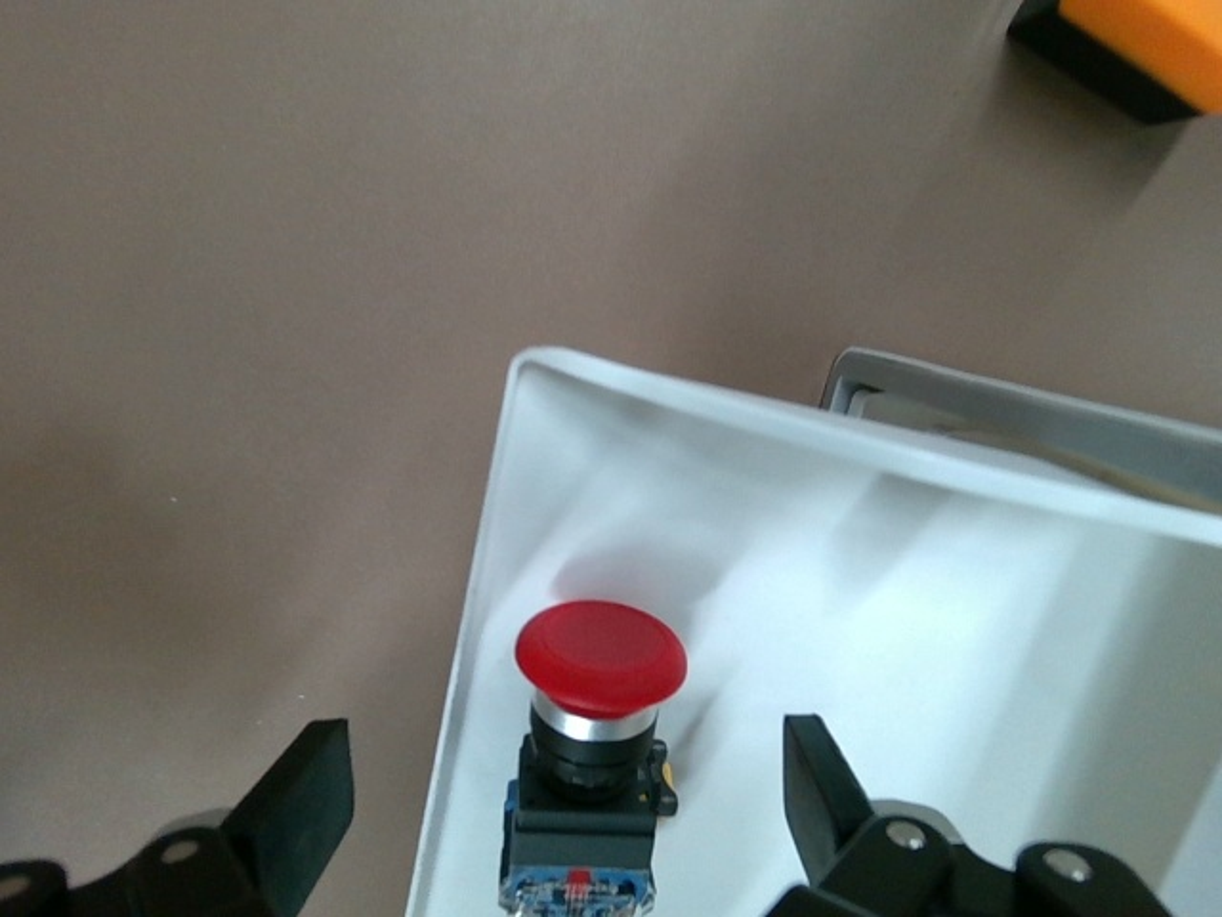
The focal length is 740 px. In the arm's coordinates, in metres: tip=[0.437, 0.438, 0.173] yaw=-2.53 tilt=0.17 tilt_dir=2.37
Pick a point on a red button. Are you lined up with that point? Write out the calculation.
Red button: pixel (602, 656)
Spot straight below the gripper: (567, 729)
Gap right in the picture ≈ 0.008 m
Gap up in the picture ≈ 0.015 m
Picture right, in the arm's axes = (cos(yaw), sin(yaw)) = (cos(-2.53), sin(-2.53)) = (-0.819, -0.574)
Picture up, in the arm's axes = (-sin(yaw), cos(yaw)) = (0.574, -0.819)
Move = gap right × picture right + gap up × picture up = 0.008 × (-0.819, -0.574) + 0.015 × (0.574, -0.819) = (0.002, -0.017) m
Target = tip + move = (0.437, 0.438) + (0.002, -0.017) = (0.439, 0.421) m
Length of the move = √(0.002² + (-0.017)²) = 0.017 m
Lined up (within 0.02 m)? 0.017 < 0.02, so yes
